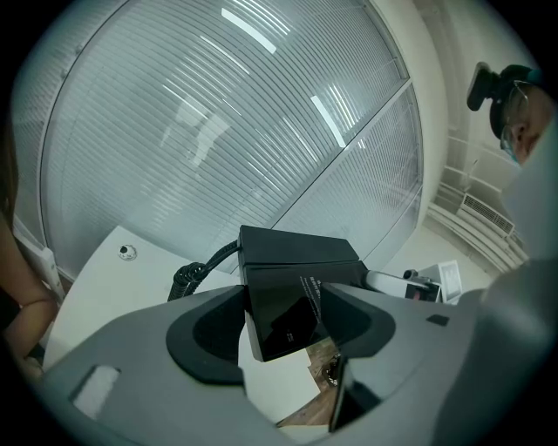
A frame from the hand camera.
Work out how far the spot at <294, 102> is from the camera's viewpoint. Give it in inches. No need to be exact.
approx. 15 inches
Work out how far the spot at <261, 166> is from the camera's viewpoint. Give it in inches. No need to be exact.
approx. 18 inches
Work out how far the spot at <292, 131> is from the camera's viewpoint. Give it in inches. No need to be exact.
approx. 17 inches
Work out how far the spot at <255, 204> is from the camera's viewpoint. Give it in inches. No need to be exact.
approx. 21 inches
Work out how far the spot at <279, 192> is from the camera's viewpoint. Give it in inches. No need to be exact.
approx. 21 inches
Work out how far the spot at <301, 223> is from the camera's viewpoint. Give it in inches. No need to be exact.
approx. 26 inches
